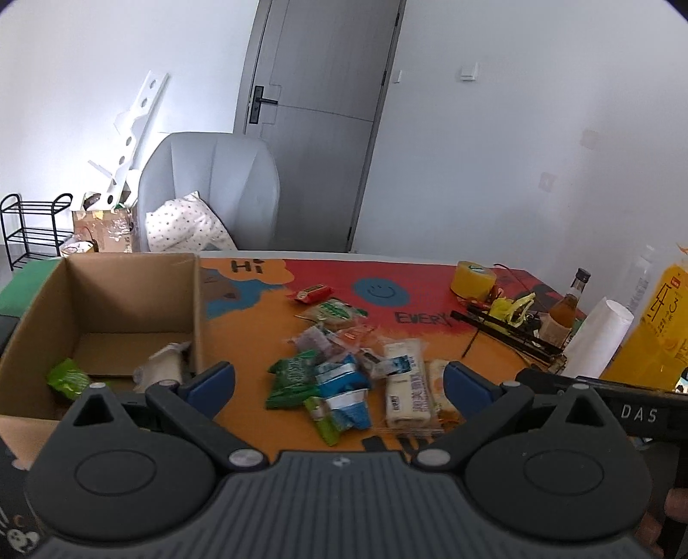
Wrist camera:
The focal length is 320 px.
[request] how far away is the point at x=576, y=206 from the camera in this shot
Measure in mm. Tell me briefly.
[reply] Around 675 mm.
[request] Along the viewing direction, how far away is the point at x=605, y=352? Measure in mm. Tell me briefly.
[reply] 302 mm.
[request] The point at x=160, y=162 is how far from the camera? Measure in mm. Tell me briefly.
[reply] That's 855 mm.
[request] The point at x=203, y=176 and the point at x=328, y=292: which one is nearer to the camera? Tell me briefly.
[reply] Should be the point at x=328, y=292.
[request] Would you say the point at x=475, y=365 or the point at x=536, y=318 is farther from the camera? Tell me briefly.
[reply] My answer is the point at x=536, y=318.
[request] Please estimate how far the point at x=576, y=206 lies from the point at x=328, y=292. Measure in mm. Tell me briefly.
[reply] Roughly 732 mm in a straight line.
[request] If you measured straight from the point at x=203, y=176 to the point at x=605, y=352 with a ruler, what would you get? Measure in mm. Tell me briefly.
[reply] About 1131 mm, straight-line.
